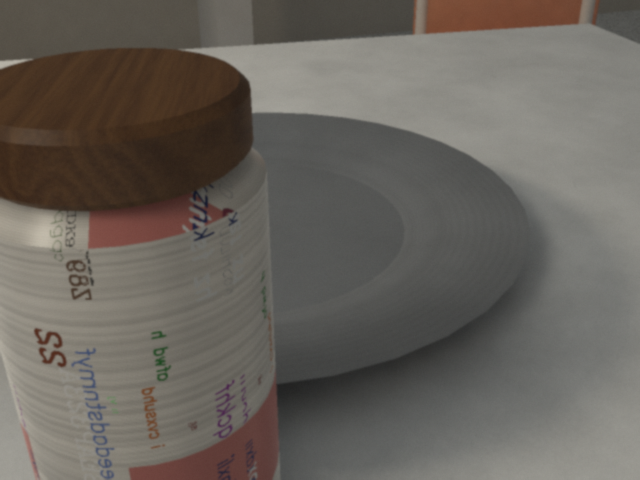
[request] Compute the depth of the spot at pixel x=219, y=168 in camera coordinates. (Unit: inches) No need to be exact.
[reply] Approximately 5 inches.
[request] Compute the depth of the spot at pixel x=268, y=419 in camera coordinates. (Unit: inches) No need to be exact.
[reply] Approximately 7 inches.
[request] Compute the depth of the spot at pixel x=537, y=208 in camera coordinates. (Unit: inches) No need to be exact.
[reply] Approximately 14 inches.
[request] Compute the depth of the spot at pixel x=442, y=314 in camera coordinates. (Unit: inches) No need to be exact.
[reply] Approximately 10 inches.
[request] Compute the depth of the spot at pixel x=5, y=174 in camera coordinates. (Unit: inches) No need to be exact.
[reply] Approximately 5 inches.
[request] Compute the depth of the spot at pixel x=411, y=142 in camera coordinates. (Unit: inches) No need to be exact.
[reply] Approximately 16 inches.
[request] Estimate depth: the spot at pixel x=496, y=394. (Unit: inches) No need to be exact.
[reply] Approximately 9 inches.
